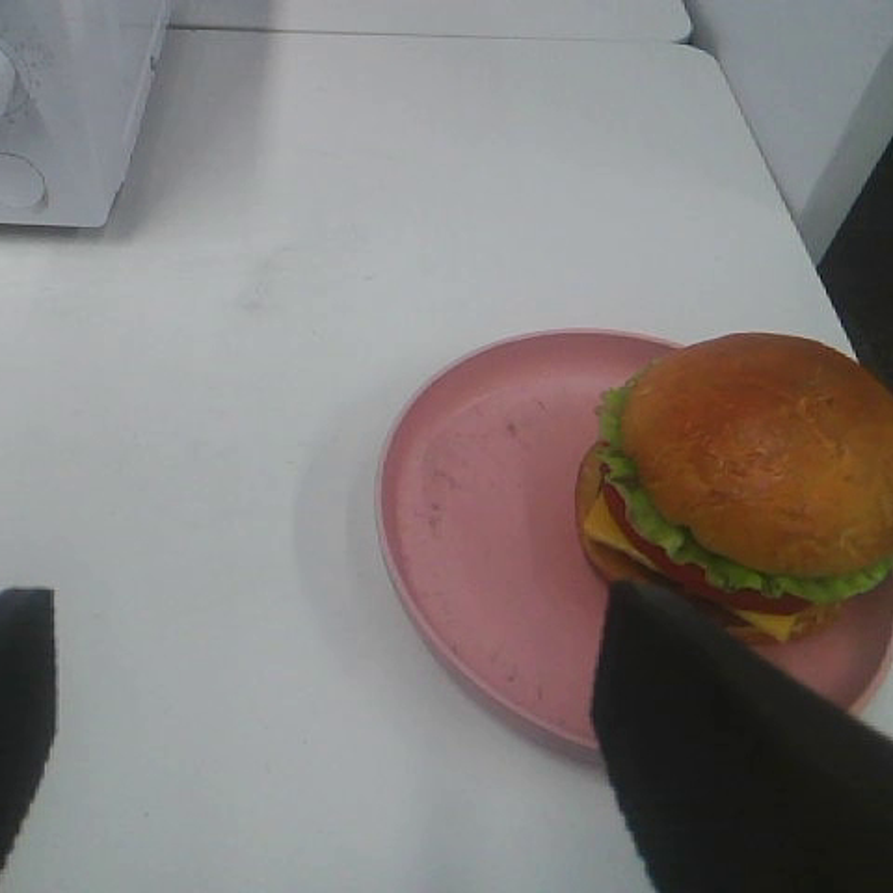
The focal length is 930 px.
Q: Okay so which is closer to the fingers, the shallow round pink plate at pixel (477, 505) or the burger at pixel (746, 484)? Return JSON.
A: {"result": "burger"}
